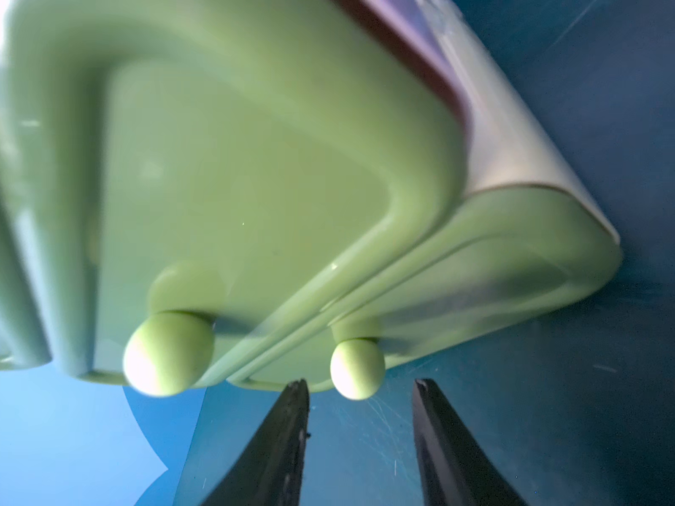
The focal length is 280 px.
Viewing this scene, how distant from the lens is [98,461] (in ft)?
1.65

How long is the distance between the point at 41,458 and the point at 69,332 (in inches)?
24.14

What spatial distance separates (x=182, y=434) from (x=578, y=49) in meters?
0.70

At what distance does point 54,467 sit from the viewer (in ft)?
1.57

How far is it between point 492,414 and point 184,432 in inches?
24.08

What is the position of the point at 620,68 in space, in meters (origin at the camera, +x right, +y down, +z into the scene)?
(0.104, -0.063, 0.098)

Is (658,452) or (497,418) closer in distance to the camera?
(658,452)

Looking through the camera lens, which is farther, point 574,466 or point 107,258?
point 574,466

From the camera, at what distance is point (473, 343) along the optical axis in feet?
0.39

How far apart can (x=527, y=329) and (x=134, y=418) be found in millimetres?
654

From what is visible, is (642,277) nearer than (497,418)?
Yes

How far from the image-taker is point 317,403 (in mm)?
203

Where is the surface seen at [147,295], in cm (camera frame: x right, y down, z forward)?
(-4.8, 1.0, 7.4)

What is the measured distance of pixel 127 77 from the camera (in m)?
0.04

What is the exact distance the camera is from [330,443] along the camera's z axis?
0.18m

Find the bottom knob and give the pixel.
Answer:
(357, 368)

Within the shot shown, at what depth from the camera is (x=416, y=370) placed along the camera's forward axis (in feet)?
0.46

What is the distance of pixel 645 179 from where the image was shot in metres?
0.09
